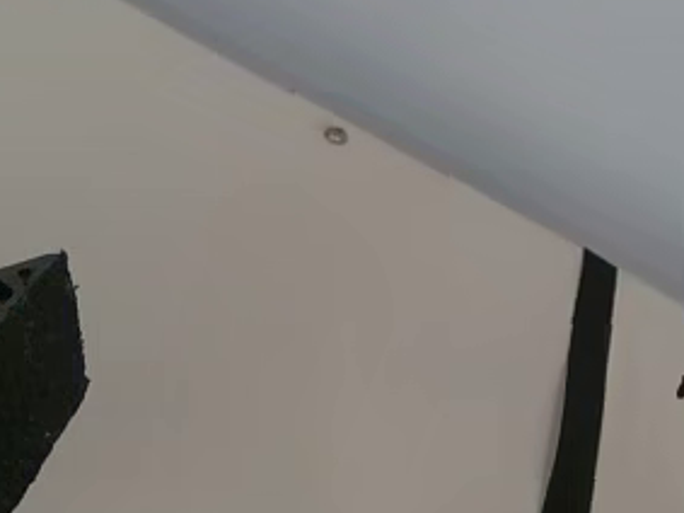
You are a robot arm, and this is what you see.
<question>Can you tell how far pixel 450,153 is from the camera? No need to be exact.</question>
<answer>Roughly 24 inches</answer>
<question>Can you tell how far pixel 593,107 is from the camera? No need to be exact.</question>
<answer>Roughly 22 inches</answer>
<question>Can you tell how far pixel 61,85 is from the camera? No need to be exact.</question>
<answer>Roughly 19 inches</answer>
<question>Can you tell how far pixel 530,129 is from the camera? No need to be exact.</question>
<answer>Roughly 23 inches</answer>
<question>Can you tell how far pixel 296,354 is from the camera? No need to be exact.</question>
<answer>Roughly 17 inches</answer>
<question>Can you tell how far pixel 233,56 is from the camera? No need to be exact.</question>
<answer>Roughly 24 inches</answer>
